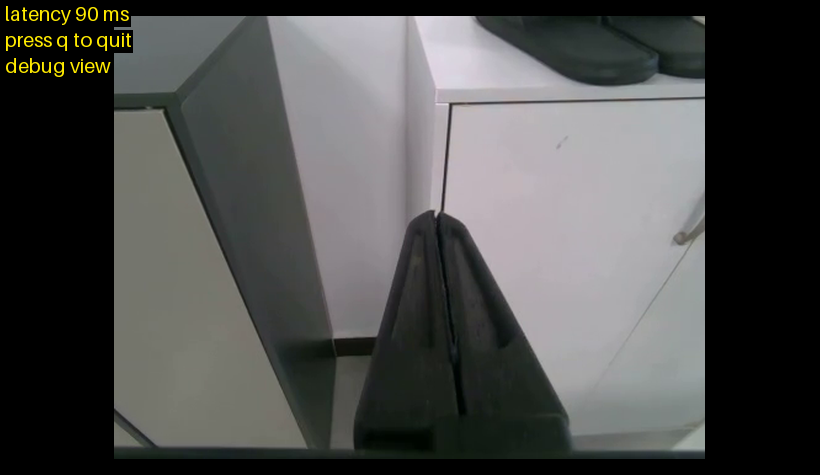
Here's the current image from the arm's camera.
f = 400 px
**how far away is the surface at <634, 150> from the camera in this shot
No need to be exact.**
About 28 cm.

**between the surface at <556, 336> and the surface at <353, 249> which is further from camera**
The surface at <353, 249>.

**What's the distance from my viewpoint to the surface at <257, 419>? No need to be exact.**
About 53 cm.

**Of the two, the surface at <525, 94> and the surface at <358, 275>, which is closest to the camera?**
The surface at <525, 94>.

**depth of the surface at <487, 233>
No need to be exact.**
About 33 cm.

